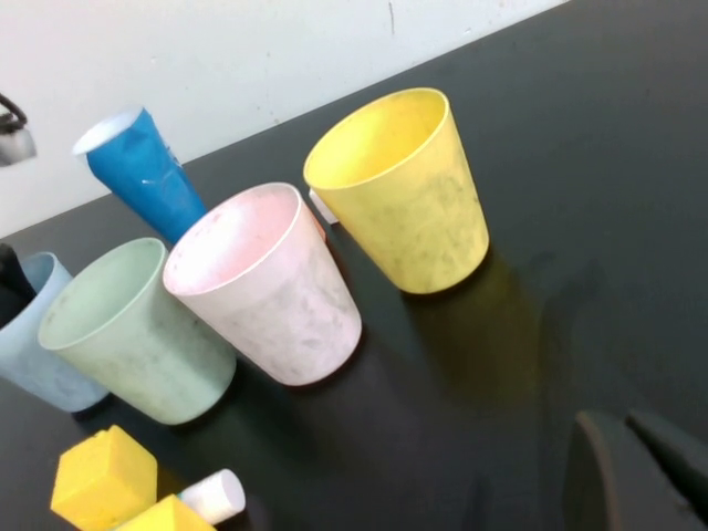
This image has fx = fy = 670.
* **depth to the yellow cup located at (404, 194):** 28.6 cm
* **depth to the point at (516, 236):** 33.9 cm
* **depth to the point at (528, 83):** 43.9 cm
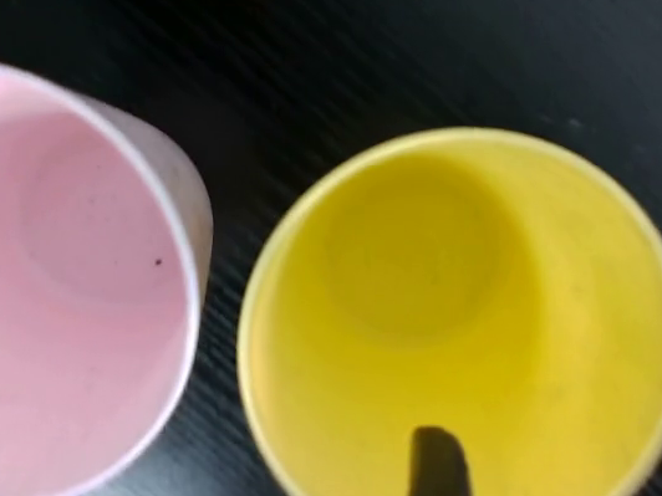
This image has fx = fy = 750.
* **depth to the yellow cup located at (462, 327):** 21.6 cm
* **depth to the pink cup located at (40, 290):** 20.7 cm
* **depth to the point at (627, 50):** 20.8 cm
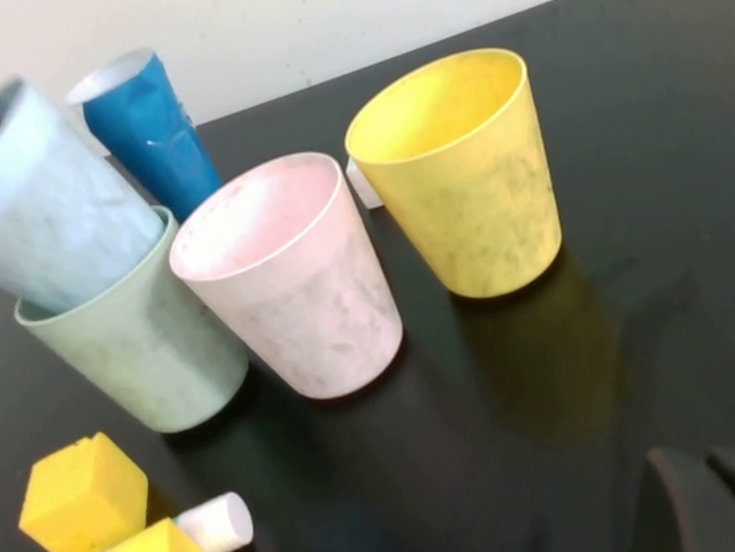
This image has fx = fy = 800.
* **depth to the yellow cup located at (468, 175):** 28.5 cm
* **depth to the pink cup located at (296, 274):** 27.9 cm
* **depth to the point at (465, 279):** 32.8 cm
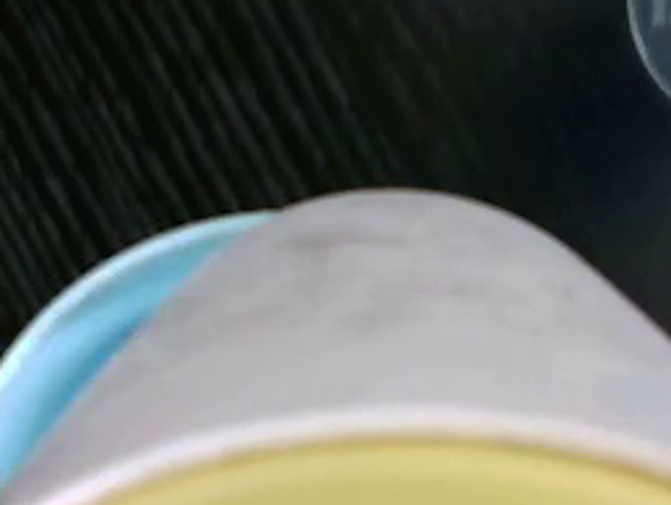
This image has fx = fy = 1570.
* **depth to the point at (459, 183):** 28.0 cm
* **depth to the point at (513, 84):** 28.1 cm
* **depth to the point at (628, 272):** 28.1 cm
